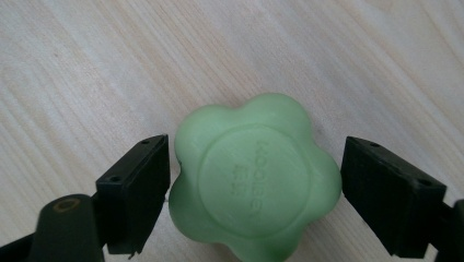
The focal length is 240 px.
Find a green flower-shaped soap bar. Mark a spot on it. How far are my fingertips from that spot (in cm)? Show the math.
Where the fingertips would meet: at (250, 144), depth ≈ 11.2 cm
Green flower-shaped soap bar: at (256, 186), depth ≈ 8.0 cm
Forward = object depth - fingertip depth = 8.0 - 11.2 = -3.2 cm
Right of the fingertips ≈ 0.0 cm
Down from the fingertips ≈ 1.2 cm
Total distance = √(forward² + right² + down²) = √((-3.2)² + 0.0² + 1.2²) = 3.4 cm
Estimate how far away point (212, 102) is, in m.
0.117
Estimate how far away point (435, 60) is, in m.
0.117
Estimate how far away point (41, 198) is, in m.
0.117
